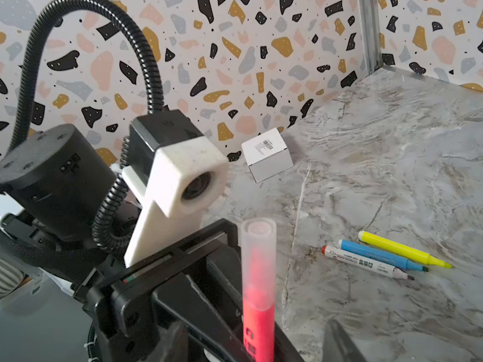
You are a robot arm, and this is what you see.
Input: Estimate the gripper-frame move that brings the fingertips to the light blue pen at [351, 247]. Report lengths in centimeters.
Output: 14 to the right, 21 down and 29 forward
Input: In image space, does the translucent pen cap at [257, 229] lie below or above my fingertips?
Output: above
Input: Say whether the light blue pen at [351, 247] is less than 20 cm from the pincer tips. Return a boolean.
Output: false
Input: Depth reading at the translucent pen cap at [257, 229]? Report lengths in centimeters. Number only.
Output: 12
